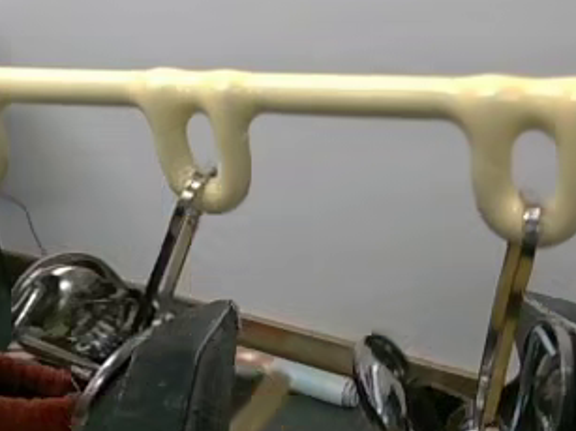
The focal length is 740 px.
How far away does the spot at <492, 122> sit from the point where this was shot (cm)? ~9.8 cm.
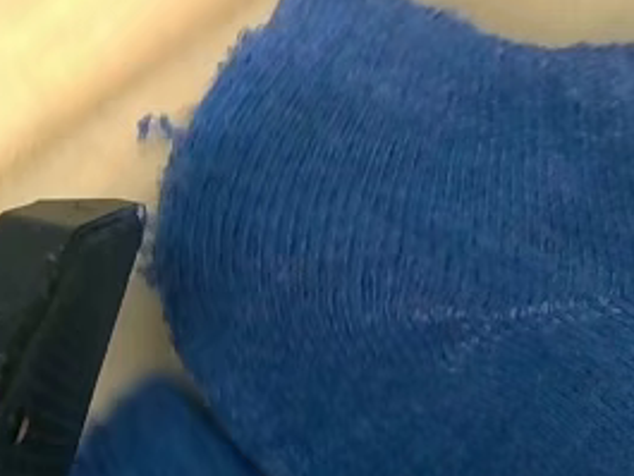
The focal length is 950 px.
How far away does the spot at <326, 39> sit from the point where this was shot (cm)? ~12.1 cm.
